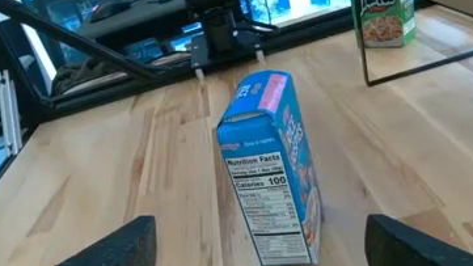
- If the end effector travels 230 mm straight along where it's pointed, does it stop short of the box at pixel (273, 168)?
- No
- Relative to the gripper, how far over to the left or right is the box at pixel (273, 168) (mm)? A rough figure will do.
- Right by 19 mm
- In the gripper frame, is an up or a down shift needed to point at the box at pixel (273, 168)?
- Down
